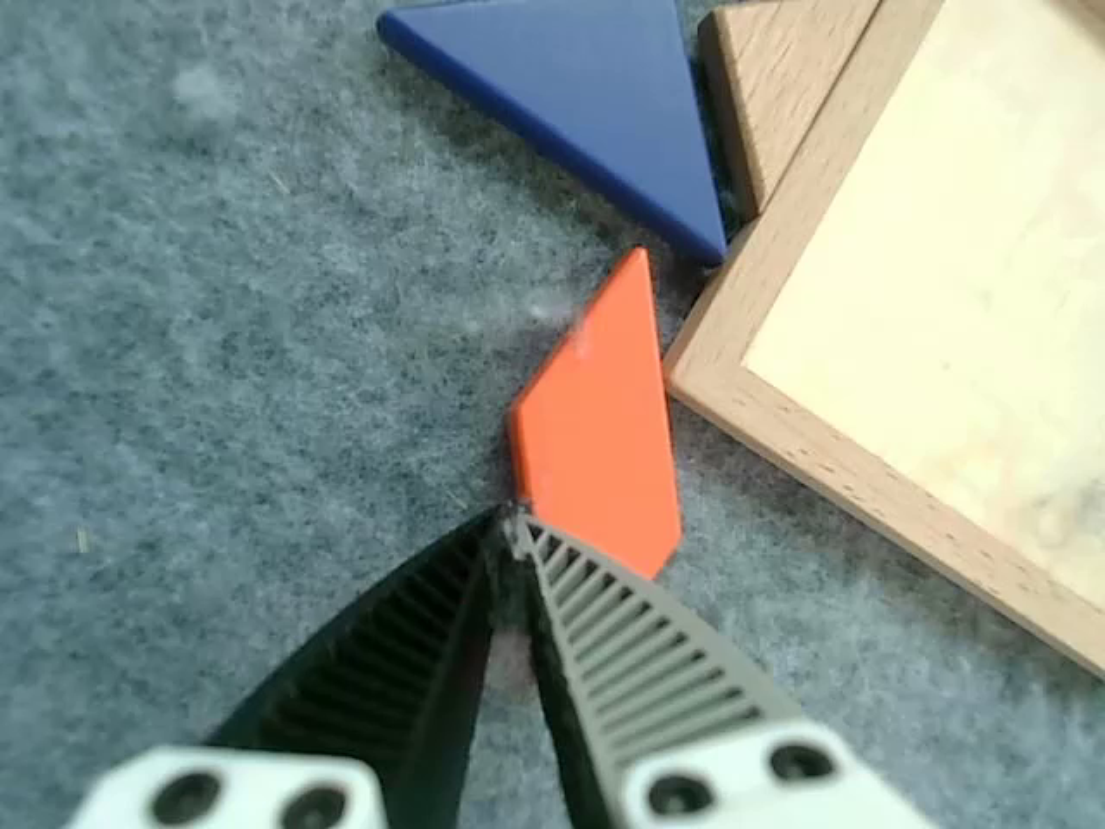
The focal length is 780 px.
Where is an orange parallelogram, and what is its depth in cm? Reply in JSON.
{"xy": [596, 423], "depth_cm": 12.1}
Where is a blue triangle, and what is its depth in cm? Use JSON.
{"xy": [579, 95], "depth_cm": 11.9}
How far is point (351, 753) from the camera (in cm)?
7.9
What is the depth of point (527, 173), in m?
0.126
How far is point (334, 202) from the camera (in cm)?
11.9
